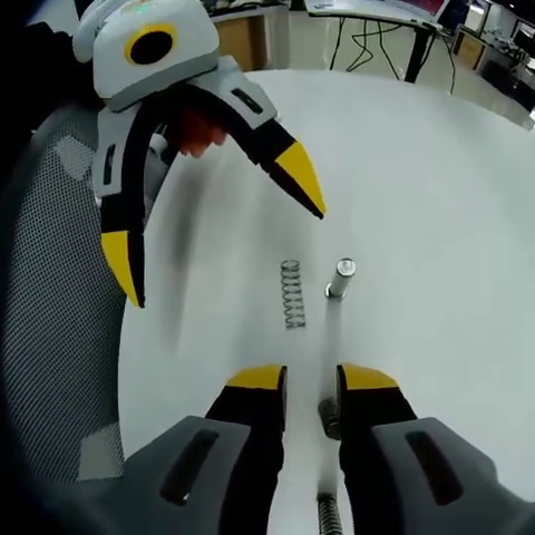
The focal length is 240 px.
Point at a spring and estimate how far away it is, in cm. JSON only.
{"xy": [292, 298], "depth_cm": 18.6}
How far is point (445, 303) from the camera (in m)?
0.182
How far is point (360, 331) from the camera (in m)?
0.175
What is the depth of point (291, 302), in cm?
18.4
